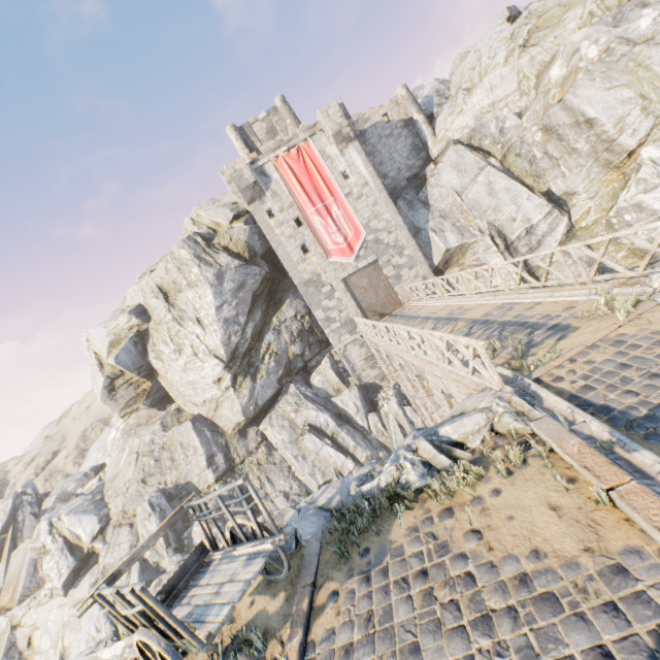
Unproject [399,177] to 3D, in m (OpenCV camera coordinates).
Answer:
(5.63, -12.30, 26.69)

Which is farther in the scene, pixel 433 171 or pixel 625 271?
pixel 433 171

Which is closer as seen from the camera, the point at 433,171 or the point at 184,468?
the point at 184,468

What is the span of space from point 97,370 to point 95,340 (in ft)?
8.44

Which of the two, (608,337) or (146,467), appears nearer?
(608,337)

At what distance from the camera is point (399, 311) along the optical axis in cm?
2258

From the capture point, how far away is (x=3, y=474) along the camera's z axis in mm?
47594

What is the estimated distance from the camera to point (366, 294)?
24328 millimetres

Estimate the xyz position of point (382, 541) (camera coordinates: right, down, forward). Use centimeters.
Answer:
(74, 302, 470)

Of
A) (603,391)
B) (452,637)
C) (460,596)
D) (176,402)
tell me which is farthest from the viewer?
(176,402)

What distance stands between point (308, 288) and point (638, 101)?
2059cm

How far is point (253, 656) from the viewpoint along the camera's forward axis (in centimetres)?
413

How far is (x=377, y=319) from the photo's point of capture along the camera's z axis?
80.3 feet

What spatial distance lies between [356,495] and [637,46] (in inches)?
998

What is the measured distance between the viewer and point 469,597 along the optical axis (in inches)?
132

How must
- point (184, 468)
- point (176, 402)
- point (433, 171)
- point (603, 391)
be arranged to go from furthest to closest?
point (176, 402)
point (433, 171)
point (184, 468)
point (603, 391)

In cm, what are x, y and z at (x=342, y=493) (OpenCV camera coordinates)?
(24, 307, 621)

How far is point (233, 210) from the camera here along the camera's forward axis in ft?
88.3

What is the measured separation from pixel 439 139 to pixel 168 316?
24897 mm

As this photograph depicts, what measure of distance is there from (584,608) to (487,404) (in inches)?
132

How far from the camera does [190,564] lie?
5219 millimetres

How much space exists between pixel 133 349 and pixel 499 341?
2670 cm

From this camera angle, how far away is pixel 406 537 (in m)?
4.52
